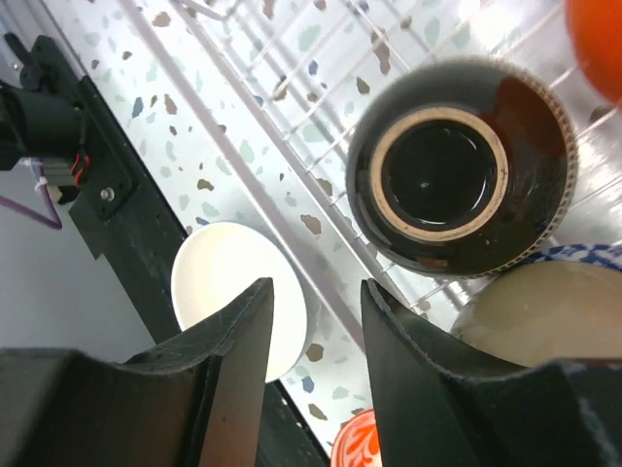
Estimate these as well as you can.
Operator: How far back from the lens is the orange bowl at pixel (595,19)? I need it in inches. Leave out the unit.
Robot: 5.6
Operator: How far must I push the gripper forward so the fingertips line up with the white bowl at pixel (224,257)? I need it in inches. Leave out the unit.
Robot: 4.0
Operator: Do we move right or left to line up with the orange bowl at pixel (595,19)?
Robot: right
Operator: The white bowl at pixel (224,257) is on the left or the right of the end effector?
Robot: left
